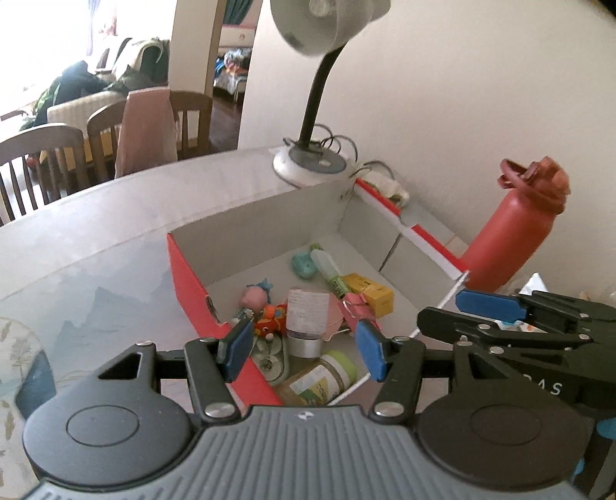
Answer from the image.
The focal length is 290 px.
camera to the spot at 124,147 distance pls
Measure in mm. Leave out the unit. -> 755
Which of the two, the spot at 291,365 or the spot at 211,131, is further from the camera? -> spot at 211,131
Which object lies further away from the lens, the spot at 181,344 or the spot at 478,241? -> spot at 478,241
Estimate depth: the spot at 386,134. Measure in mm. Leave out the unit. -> 665
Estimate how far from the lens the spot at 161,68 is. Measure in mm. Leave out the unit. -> 1406
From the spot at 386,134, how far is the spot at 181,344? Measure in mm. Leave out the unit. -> 653
